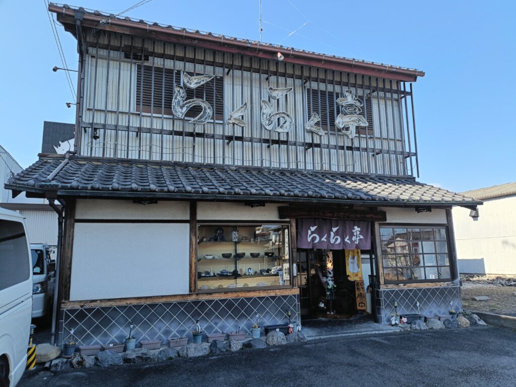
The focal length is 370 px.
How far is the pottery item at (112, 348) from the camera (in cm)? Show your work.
Edges: (102, 348), (124, 348)
Physical size ≈ 32.4 cm
Apparent size = 124 − 102 = 22 px
Distance = focal length × physical size ÷ apparent size = 370 × 32.4 ÷ 22 = 544.9 cm
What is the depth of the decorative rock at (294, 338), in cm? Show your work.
Edges: (286, 338), (305, 336)
Physical size ≈ 32.1 cm
Apparent size = √((305 − 286)² + (338 − 336)²) = 19 px
Distance = focal length × physical size ÷ apparent size = 370 × 32.1 ÷ 19 = 625.1 cm
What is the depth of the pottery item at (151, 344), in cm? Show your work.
Edges: (140, 345), (160, 344)
Physical size ≈ 31.1 cm
Apparent size = √((160 − 140)² + (345 − 344)²) = 20 px
Distance = focal length × physical size ÷ apparent size = 370 × 31.1 ÷ 20 = 575.4 cm
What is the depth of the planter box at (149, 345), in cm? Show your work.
Edges: (140, 345), (160, 344)
Physical size ≈ 31.1 cm
Apparent size = √((160 − 140)² + (345 − 344)²) = 20 px
Distance = focal length × physical size ÷ apparent size = 370 × 31.1 ÷ 20 = 575.4 cm
